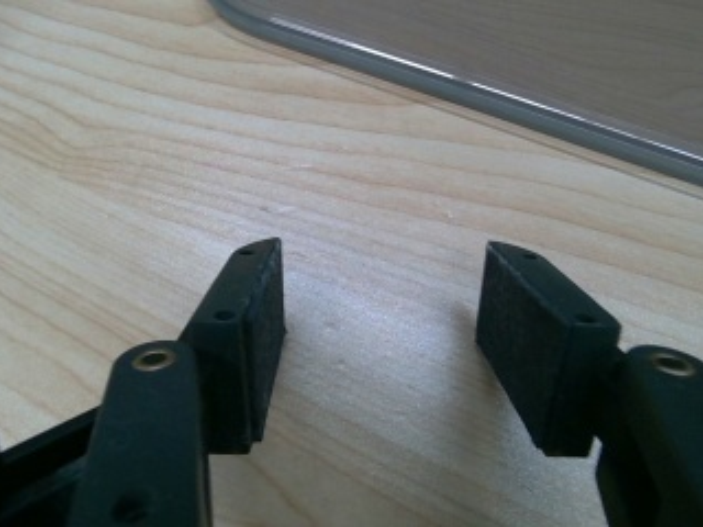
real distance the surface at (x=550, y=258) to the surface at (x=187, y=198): 94 millimeters
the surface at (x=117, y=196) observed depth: 126 millimeters
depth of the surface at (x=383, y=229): 122 millimeters
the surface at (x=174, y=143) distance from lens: 136 millimeters
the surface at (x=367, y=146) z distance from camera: 136 millimeters
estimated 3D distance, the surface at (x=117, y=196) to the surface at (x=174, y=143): 22 millimeters
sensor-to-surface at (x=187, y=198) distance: 126 millimeters
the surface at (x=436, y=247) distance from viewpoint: 120 millimeters
